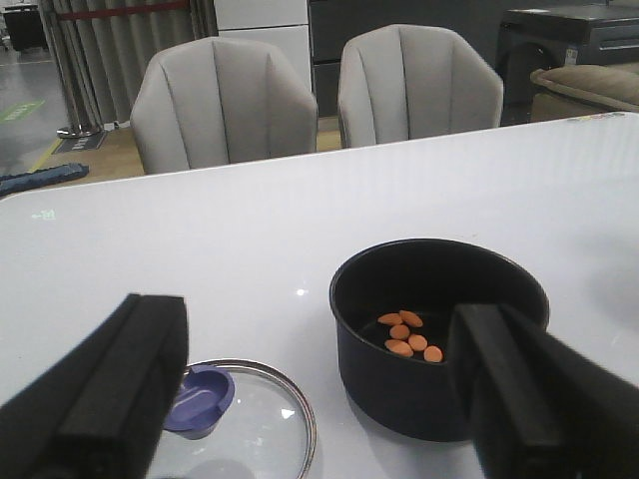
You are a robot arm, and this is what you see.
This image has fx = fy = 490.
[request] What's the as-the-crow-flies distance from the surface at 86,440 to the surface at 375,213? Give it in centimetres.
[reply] Approximately 66 cm.
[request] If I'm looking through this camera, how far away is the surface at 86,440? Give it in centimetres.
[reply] Approximately 7 cm.
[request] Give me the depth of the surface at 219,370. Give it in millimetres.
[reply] Approximately 377 mm.
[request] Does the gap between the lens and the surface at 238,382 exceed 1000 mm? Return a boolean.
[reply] False
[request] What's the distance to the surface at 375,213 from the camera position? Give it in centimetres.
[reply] Approximately 72 cm.
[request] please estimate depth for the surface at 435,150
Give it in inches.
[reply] Approximately 37 in.
